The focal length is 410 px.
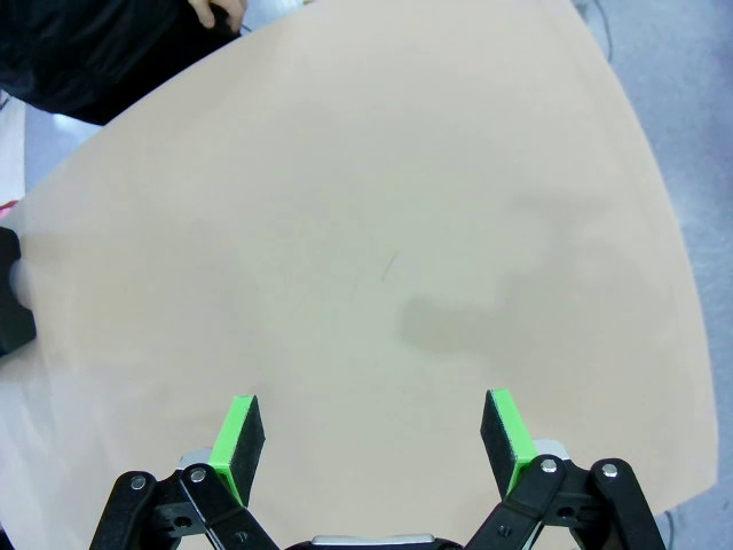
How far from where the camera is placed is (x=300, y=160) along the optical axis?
0.357 metres

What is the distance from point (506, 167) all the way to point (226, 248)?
0.260 m

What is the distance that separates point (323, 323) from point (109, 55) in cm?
52.8

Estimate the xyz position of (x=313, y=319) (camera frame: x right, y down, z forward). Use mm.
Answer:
(-46, 30, 357)

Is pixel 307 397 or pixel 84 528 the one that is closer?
pixel 307 397

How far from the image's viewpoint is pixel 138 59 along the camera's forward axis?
0.513m

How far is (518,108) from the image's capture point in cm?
31.7

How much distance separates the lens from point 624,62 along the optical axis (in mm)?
1080

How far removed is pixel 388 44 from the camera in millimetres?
339

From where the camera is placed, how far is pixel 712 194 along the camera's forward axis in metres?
1.028

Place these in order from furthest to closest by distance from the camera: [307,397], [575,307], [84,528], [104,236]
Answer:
[84,528] > [104,236] > [307,397] > [575,307]

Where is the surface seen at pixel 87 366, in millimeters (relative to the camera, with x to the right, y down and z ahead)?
(-340, 100, 419)

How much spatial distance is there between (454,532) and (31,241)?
2.075 feet

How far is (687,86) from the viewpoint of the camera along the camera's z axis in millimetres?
1026

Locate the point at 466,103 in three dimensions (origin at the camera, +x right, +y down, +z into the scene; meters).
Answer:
(0.086, -0.155, 0.326)

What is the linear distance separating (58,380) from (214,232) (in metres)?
0.324

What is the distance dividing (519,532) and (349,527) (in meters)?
0.342

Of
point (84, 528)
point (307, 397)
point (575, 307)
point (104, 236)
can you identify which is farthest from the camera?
point (84, 528)

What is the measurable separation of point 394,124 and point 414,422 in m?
0.256

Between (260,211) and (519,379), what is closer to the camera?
(519,379)

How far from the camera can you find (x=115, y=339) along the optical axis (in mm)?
407

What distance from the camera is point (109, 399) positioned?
0.412m
